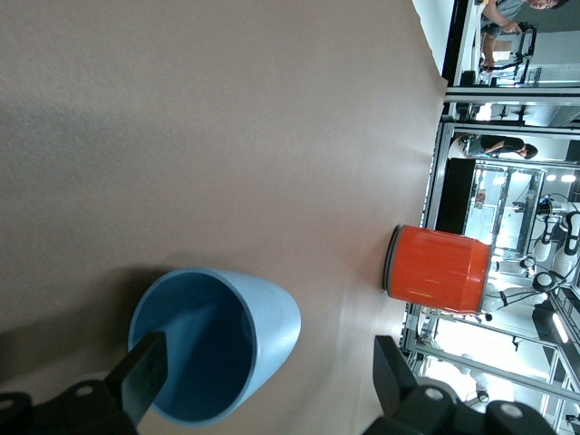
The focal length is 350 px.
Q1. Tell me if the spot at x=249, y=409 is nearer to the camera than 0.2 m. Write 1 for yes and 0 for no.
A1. 0

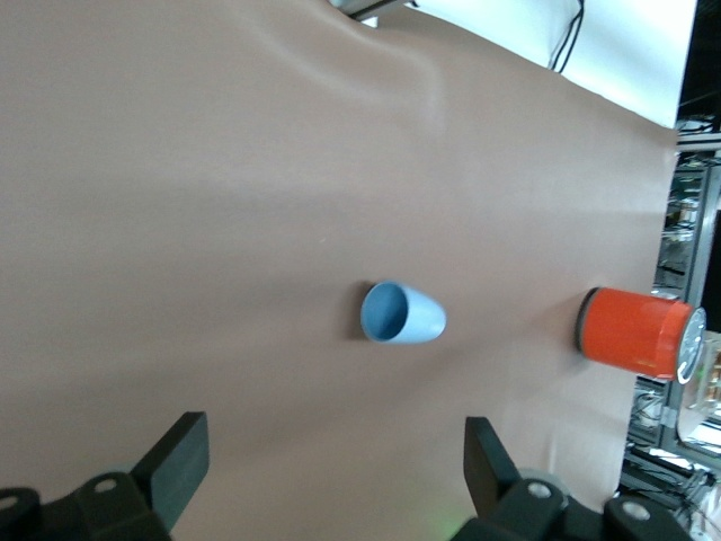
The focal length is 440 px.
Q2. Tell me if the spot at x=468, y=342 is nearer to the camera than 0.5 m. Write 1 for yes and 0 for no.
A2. 0

